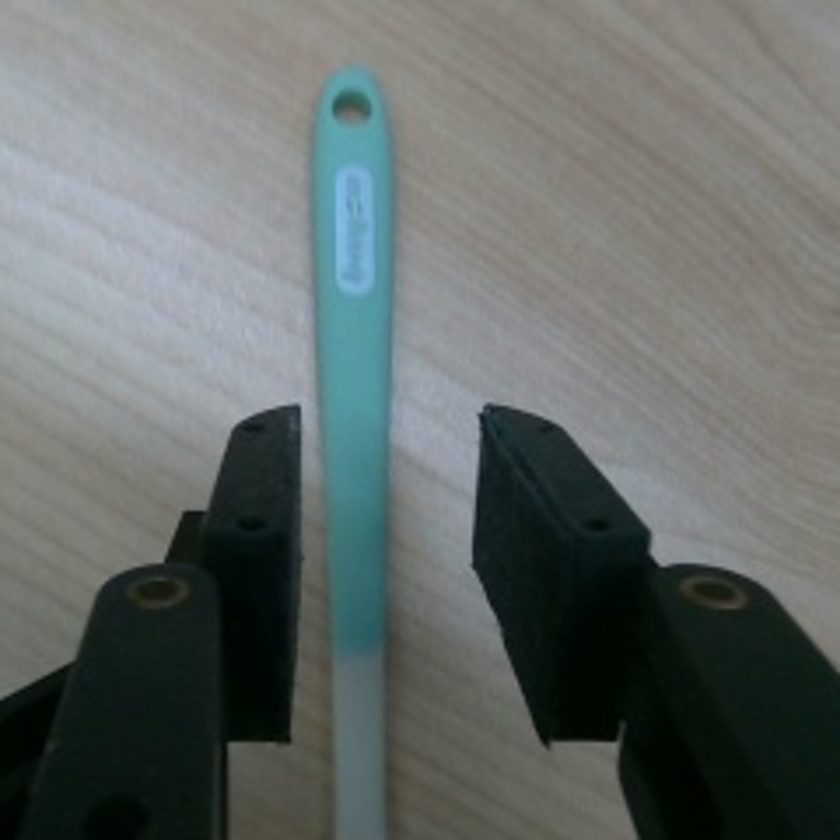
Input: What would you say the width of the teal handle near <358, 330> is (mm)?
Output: 13 mm
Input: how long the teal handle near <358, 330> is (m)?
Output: 0.110 m
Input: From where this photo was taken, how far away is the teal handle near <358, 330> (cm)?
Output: 14.2 cm
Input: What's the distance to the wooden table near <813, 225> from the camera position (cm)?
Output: 15.1 cm
